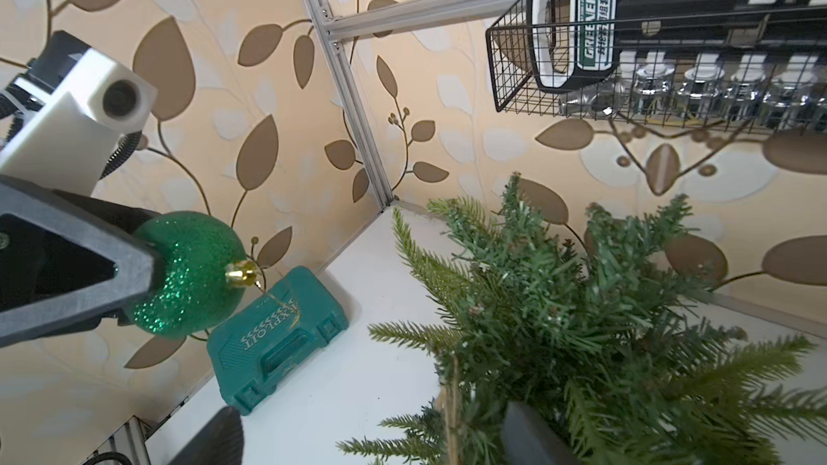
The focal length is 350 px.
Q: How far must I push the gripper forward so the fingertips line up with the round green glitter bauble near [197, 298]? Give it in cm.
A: About 4.9 centimetres
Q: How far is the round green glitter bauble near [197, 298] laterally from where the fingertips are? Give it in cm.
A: Left: 6.8 centimetres
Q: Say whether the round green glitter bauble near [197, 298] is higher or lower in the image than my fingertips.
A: Higher
